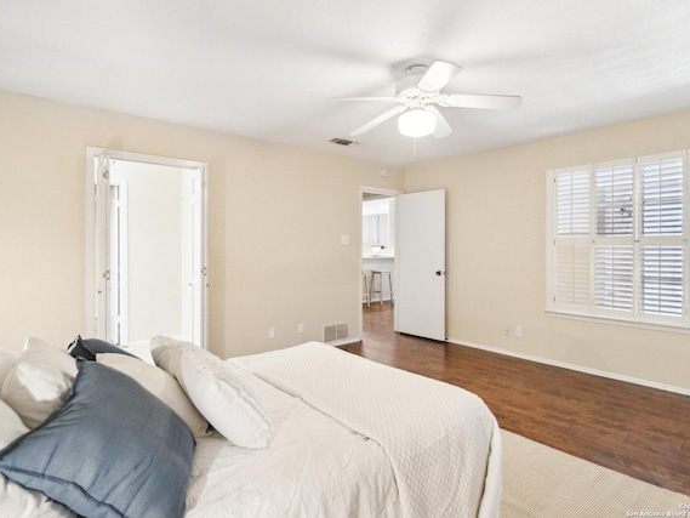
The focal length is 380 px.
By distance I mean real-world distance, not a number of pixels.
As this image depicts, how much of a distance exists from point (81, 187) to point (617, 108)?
473 centimetres

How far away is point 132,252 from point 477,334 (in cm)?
455

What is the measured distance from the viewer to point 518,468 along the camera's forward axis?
7.48 feet

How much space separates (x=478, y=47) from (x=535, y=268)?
2.88 meters

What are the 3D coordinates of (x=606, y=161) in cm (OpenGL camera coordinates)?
(263, 98, -389)

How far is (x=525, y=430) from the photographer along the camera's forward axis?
2764 mm

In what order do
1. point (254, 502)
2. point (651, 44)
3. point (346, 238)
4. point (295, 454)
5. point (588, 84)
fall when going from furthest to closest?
point (346, 238), point (588, 84), point (651, 44), point (295, 454), point (254, 502)

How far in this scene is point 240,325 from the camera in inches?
165

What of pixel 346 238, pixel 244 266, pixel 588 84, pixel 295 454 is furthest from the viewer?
pixel 346 238

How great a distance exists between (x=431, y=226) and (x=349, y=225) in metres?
1.17

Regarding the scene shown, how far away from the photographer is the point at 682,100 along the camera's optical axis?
3203mm

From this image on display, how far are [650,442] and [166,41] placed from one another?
13.2 feet

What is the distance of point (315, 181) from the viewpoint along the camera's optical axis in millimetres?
4861

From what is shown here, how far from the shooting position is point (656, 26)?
2.15m

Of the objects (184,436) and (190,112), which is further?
(190,112)

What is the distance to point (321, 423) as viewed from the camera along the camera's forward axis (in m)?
1.52

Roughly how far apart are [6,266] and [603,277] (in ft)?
17.7

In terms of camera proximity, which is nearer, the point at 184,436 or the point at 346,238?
the point at 184,436

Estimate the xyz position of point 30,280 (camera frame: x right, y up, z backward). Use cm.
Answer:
(-254, -18, -309)

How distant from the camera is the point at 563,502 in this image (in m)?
2.00

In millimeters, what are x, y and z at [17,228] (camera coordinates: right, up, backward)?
(-2595, 240, -3022)

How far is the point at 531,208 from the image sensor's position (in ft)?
14.8
